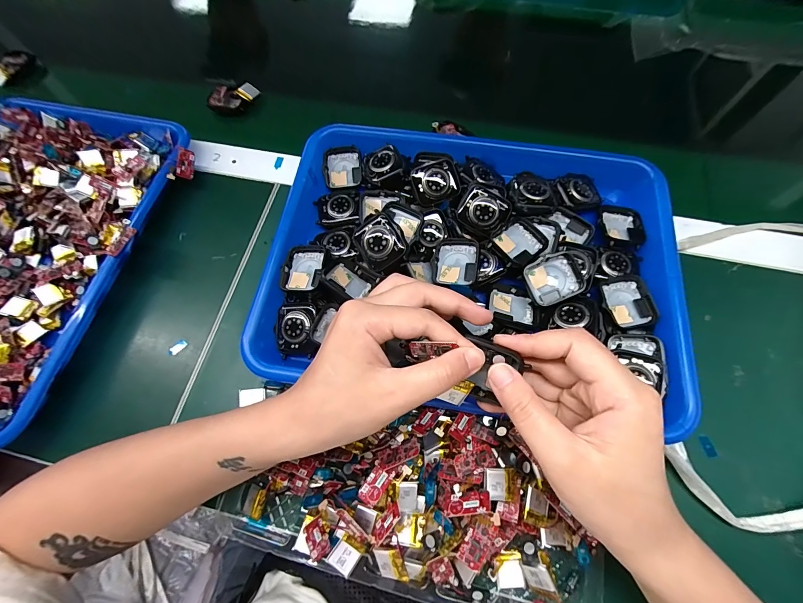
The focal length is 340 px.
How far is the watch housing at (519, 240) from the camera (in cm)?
28.1
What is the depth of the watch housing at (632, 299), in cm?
26.9
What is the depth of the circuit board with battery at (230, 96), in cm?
40.2
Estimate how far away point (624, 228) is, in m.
0.297
